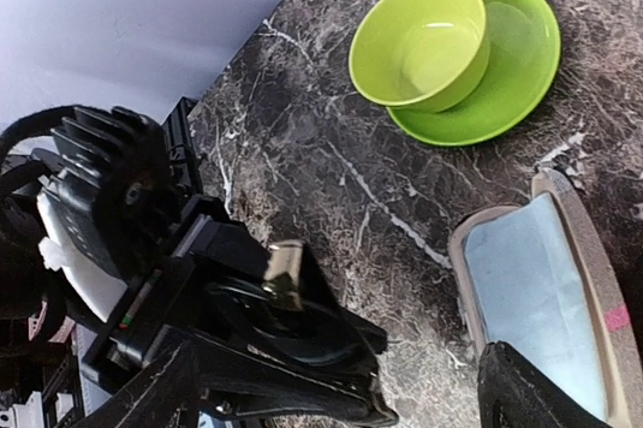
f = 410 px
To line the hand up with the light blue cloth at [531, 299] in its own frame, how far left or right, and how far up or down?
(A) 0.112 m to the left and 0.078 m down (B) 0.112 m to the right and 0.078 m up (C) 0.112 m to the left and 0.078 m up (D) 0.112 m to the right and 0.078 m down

(D) 0.112 m to the right and 0.078 m down

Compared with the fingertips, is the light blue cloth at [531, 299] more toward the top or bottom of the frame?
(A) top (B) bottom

(A) top

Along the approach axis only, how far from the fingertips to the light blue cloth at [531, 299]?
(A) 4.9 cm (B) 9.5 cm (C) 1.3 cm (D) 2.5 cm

(B) 9.5 cm

